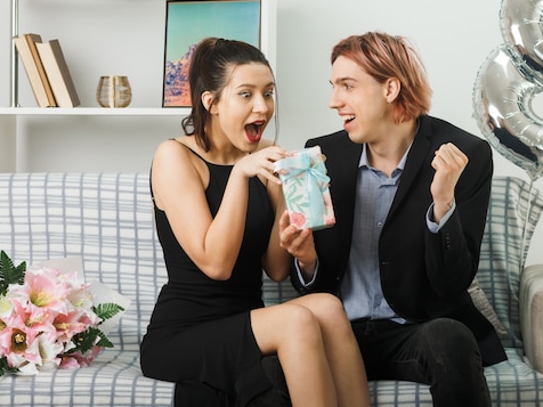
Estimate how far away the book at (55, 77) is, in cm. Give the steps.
Opposite edges: (46, 41), (70, 108)
Real size ~ 21.7 cm
Size in the image = sqrt((70 - 46)**2 + (108 - 41)**2) = 71 px
Focal length ~ 1000 px
Distance from the camera = focal length * real size / size in the image = 1000 * 21.7 / 71 = 305.6 cm
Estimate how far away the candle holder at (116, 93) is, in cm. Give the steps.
Opposite edges: (96, 91), (131, 91)
Real size ~ 11.0 cm
Size in the image = 131 - 96 = 35 px
Distance from the camera = focal length * real size / size in the image = 1000 * 11.0 / 35 = 314.3 cm
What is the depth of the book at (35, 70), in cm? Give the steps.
Opposite edges: (25, 34), (51, 107)
Real size ~ 23.9 cm
Size in the image = sqrt((51 - 25)**2 + (107 - 34)**2) = 77 px
Distance from the camera = focal length * real size / size in the image = 1000 * 23.9 / 77 = 310.4 cm
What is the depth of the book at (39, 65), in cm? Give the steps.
Opposite edges: (31, 33), (56, 106)
Real size ~ 23.7 cm
Size in the image = sqrt((56 - 31)**2 + (106 - 33)**2) = 77 px
Distance from the camera = focal length * real size / size in the image = 1000 * 23.7 / 77 = 307.8 cm
